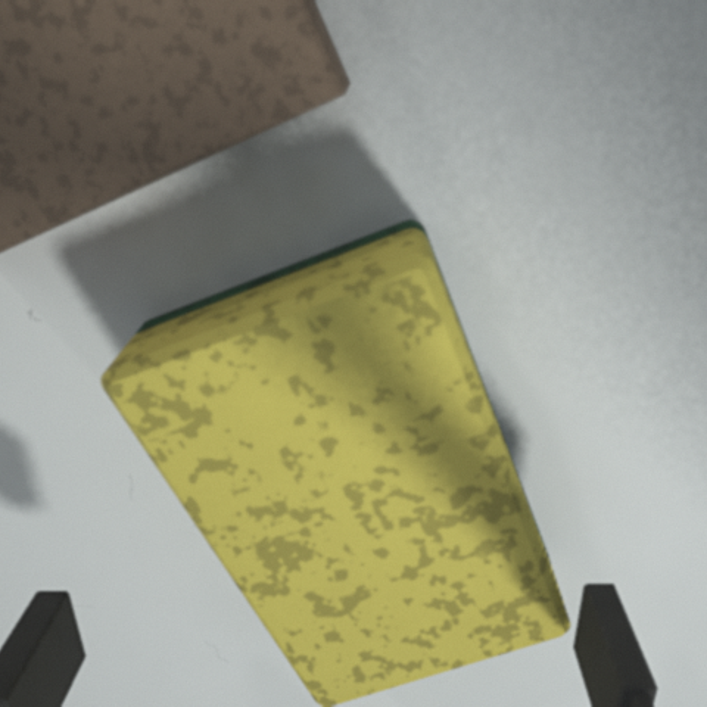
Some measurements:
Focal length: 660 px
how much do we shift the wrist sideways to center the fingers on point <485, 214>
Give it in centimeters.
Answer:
Maybe 3.3 cm to the right.
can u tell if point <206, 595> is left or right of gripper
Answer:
Left, that's it.
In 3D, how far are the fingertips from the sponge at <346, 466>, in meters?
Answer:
It measures 0.038 m.
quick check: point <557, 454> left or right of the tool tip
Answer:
The answer is right.
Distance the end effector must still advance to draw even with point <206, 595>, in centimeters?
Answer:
2.7 cm in the pointing direction.
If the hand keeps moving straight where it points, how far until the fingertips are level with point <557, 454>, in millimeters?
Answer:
Around 28 mm forward.
